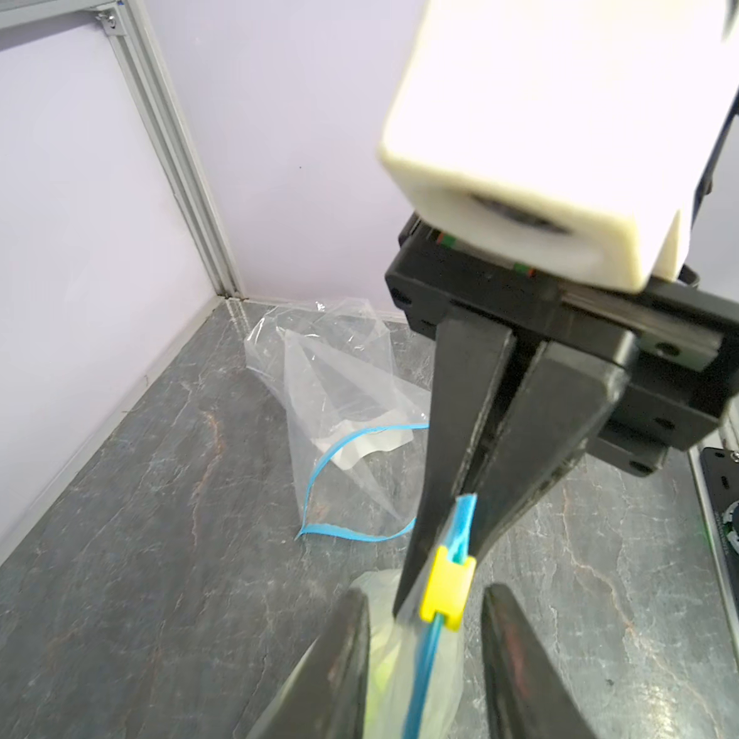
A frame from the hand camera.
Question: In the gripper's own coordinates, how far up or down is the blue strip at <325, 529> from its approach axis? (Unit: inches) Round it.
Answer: 10 down

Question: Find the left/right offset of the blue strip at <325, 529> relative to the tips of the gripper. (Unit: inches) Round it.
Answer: 4 to the left

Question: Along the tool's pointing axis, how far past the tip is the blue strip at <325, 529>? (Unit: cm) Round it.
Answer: 26

